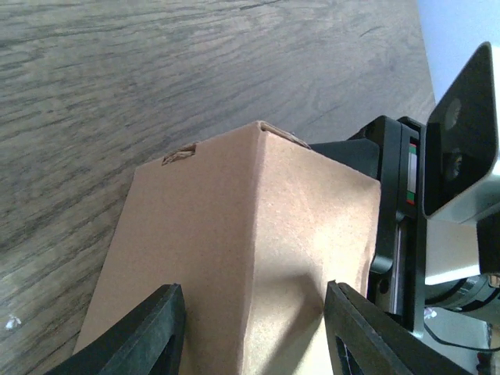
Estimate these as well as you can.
Looking at the wrist feed, should the fingers be moved up or down to point at the plain brown cardboard paper box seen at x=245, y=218?
A) down
B) up
B
How far do I need to slide sideways to line up with the plain brown cardboard paper box in mm?
left: 3 millimeters
